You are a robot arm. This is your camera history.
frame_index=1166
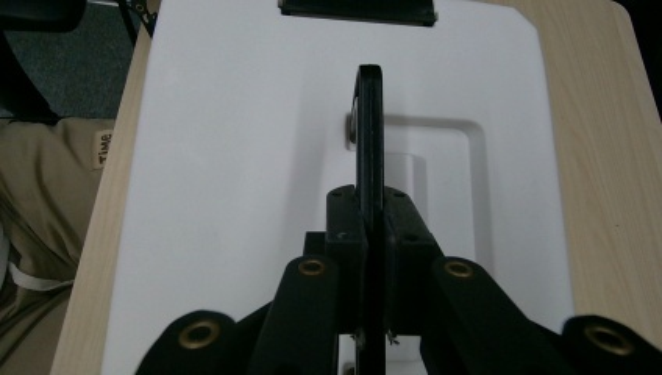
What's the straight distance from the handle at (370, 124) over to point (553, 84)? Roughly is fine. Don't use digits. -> forty centimetres
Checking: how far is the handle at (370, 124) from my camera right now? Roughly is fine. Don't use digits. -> ten centimetres
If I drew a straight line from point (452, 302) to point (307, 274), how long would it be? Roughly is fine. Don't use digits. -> three centimetres
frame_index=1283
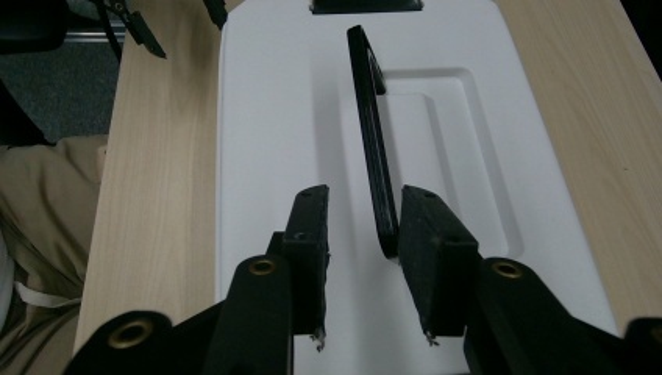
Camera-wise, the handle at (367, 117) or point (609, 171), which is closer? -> the handle at (367, 117)
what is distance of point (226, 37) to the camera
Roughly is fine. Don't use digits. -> twenty centimetres
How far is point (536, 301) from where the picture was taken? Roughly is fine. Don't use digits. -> six centimetres
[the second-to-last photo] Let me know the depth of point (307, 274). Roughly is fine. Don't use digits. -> seven centimetres
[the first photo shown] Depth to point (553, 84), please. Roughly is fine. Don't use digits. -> thirty-nine centimetres
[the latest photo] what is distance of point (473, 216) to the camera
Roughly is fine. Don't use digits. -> seventeen centimetres
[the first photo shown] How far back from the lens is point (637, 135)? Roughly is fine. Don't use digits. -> thirty-nine centimetres
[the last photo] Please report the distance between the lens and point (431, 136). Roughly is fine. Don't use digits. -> eighteen centimetres
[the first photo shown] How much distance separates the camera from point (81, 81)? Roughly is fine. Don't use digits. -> one hundred eight centimetres
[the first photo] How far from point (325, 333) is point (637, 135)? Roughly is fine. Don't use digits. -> forty-nine centimetres
